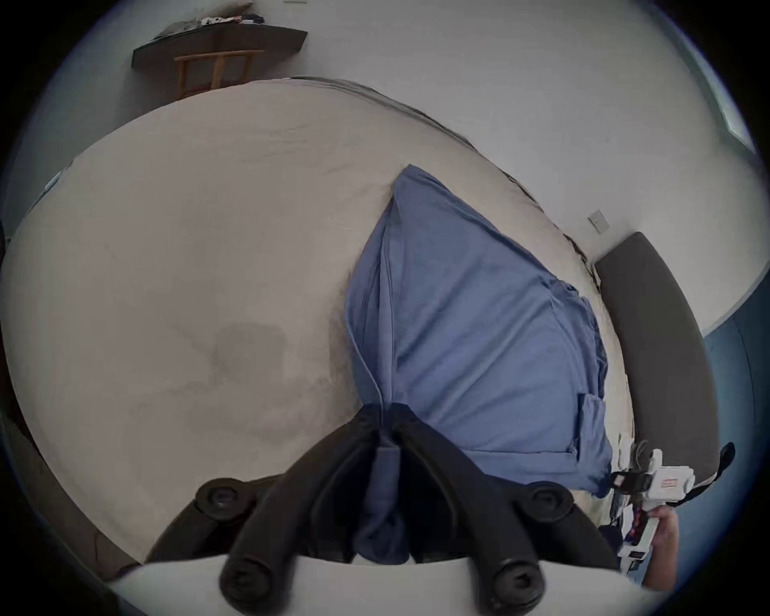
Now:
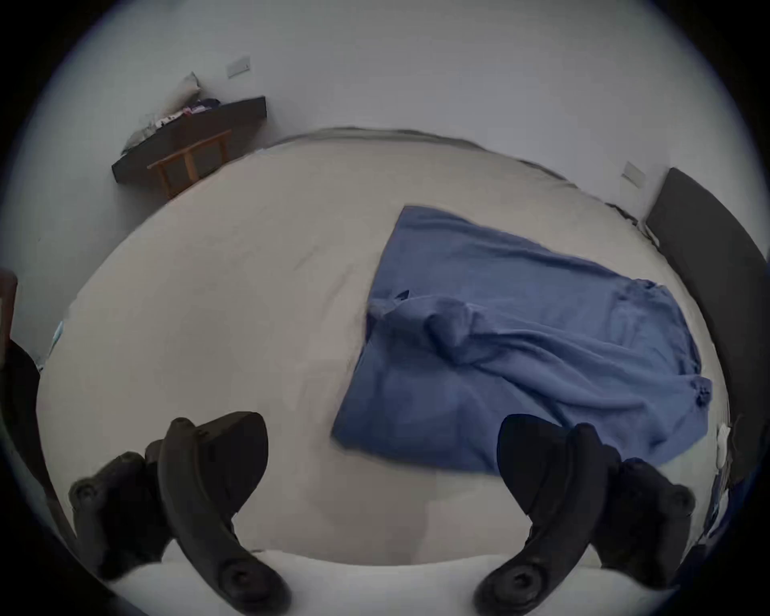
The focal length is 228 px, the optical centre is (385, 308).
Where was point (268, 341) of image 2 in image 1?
[332, 200]
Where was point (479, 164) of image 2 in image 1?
[467, 160]
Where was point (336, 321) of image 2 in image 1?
[370, 204]
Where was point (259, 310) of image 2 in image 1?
[325, 185]
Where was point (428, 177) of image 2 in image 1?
[428, 155]
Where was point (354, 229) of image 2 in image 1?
[380, 167]
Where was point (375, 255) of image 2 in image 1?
[391, 184]
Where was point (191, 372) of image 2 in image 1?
[275, 200]
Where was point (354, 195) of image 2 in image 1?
[379, 147]
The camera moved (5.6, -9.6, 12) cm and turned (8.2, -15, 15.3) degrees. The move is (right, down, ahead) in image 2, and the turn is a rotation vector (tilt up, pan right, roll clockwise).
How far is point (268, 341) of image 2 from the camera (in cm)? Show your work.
In image 1: (332, 200)
Lens distortion: too large to triangulate
Depth by eye ≈ 13.6 cm
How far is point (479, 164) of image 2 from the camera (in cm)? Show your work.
In image 1: (467, 160)
Lens distortion: too large to triangulate
Depth by eye ≈ 48.0 cm
